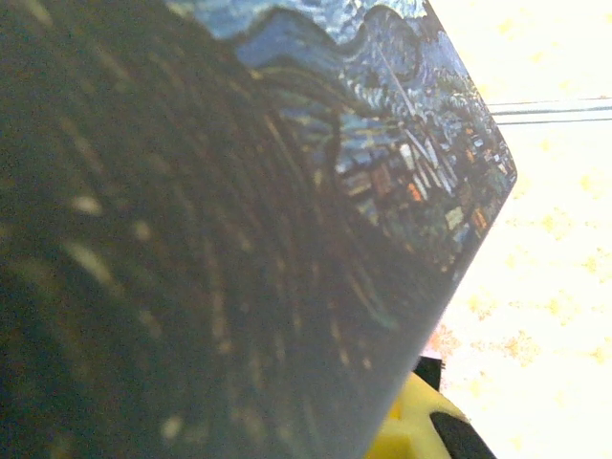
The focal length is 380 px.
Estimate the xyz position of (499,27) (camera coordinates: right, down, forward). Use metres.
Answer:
(0.269, -0.276, 0.505)

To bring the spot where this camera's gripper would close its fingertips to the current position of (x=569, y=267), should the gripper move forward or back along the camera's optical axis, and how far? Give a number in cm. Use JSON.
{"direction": "forward", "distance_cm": 52.9}

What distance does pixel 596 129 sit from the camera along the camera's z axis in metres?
0.654

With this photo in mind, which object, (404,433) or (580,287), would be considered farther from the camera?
(580,287)

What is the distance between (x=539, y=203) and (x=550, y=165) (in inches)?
2.80

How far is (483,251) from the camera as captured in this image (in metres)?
0.659

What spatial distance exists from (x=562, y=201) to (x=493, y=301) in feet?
0.696

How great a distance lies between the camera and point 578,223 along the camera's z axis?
633 mm

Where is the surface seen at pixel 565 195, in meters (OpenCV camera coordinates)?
(0.458, -0.060, 0.646)

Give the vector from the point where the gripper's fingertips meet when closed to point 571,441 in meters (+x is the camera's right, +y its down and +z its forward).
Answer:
(0.413, 0.289, 0.479)

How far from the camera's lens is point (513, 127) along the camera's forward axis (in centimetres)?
68.8

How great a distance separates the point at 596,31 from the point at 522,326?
44.4cm

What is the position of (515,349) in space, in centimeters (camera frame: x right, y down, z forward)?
(35.5, 19.7, 61.6)

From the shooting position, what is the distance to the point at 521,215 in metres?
0.657

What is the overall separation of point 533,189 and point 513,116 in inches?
5.40

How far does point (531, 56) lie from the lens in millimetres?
556

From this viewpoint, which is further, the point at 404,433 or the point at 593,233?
the point at 593,233

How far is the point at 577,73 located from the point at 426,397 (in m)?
0.712

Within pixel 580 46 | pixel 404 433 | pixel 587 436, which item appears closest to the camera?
pixel 404 433

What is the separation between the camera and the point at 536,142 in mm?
673

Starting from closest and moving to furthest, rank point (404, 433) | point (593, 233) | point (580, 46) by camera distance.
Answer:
point (404, 433), point (580, 46), point (593, 233)

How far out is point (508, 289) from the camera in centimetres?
63.8

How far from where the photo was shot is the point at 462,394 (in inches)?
24.43

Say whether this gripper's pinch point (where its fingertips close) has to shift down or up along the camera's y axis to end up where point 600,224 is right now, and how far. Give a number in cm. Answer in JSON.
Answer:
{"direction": "up", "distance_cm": 4.5}

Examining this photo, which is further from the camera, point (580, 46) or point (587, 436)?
point (587, 436)

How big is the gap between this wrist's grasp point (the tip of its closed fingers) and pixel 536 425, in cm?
67.4

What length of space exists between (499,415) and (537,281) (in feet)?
0.749
